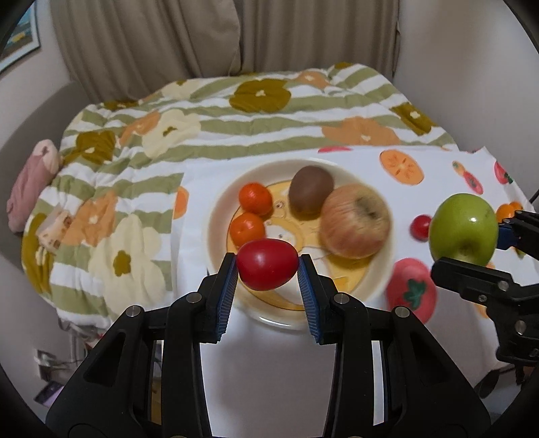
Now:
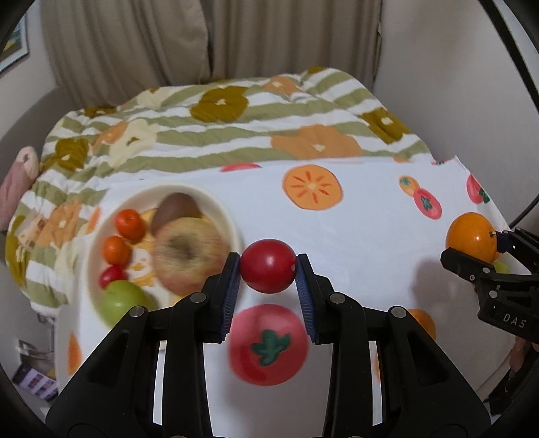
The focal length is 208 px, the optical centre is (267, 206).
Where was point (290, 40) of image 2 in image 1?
[315, 36]
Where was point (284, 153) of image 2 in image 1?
[337, 142]
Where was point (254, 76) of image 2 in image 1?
[282, 70]
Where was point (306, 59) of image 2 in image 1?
[330, 55]
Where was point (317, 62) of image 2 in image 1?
[342, 59]
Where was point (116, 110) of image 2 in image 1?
[138, 103]
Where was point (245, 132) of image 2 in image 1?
[294, 122]
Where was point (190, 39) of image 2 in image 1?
[221, 31]
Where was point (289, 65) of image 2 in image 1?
[315, 60]
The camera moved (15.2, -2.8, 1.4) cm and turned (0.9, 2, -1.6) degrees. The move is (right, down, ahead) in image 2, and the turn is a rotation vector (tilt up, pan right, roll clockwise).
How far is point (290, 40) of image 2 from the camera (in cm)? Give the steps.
In image 1: (315, 36)
Lens distortion: too large to triangulate
Depth ~ 90.7 cm
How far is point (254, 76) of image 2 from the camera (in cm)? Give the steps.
In image 1: (282, 70)
Lens distortion: too large to triangulate
Depth ~ 107.7 cm
